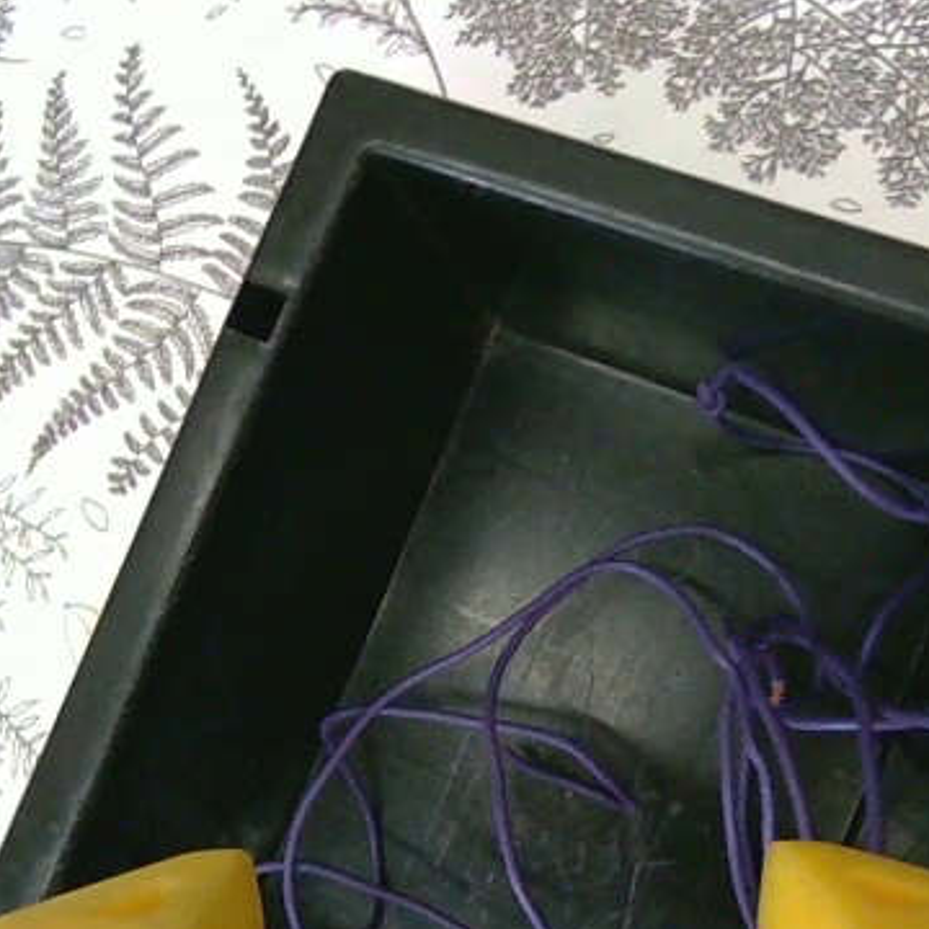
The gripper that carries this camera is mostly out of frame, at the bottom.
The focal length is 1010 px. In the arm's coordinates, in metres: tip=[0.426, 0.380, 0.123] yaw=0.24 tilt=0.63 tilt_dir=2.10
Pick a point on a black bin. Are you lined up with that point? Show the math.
Black bin: at (574, 323)
Going straight down, the gripper lands at: (617, 783)
Error right in the image ≈ -0.002 m
Error up in the image ≈ 0.082 m
Image right, in the arm's axes = (cos(yaw), sin(yaw)) = (cos(0.24), sin(0.24)) = (0.971, 0.238)
Image up, in the arm's axes = (-sin(yaw), cos(yaw)) = (-0.238, 0.971)
Move = error right × image right + error up × image up = -0.002 × (0.971, 0.238) + 0.082 × (-0.238, 0.971) = (-0.021, 0.079) m
Goal = tip + move = (0.426, 0.380) + (-0.021, 0.079) = (0.405, 0.459) m
Distance to move = √((-0.021)² + 0.079²) = 0.082 m
Lined up (within 0.02 m)? 0.082 ≥ 0.02, so no
